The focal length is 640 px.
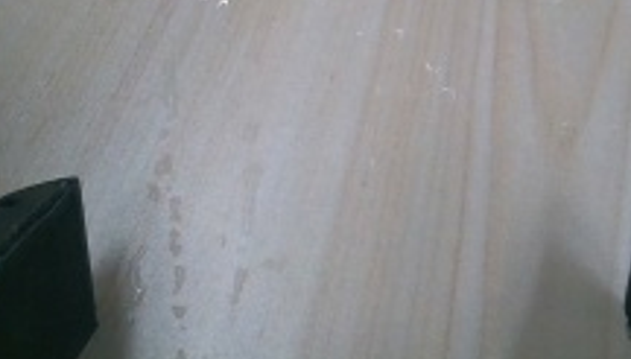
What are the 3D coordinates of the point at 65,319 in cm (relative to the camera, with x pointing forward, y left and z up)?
(8.0, 3.2, -1.8)

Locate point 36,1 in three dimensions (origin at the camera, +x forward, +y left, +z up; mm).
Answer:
(129, 58, 37)

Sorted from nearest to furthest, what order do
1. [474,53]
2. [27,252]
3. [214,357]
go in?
[27,252], [214,357], [474,53]

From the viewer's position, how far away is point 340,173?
11.2 cm

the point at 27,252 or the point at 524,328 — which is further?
the point at 524,328

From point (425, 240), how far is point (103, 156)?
0.058 metres

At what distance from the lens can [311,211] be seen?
0.109 meters

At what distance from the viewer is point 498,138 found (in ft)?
0.383

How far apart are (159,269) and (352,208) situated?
0.111 ft

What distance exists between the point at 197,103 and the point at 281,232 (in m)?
0.030

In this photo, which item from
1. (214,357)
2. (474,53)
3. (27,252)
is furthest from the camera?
(474,53)

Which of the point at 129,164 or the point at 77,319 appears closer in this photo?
the point at 77,319

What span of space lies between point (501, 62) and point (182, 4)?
65 millimetres

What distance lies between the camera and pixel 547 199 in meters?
0.111

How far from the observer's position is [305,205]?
109 mm

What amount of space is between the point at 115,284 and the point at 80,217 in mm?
22

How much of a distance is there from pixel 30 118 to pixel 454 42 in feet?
0.271

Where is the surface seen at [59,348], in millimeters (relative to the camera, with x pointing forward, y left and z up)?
(79, 32, -21)

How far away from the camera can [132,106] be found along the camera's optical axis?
117mm

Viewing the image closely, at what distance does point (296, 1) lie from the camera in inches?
5.14

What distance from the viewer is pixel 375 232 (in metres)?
0.107

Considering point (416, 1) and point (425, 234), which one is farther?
point (416, 1)

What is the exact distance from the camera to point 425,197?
111 mm
